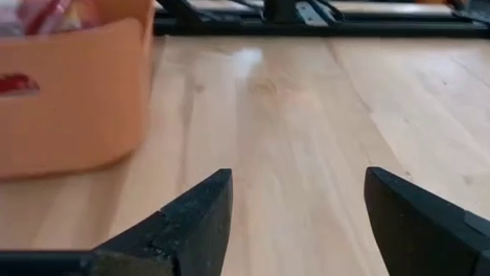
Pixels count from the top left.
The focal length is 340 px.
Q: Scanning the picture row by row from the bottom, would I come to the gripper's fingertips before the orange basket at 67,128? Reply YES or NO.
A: YES.
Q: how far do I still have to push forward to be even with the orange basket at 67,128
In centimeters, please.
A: 11.9 cm.
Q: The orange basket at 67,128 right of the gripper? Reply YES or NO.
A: NO.
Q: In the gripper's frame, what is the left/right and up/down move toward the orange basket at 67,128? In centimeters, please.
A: Left by 14.7 cm / down by 2.9 cm.
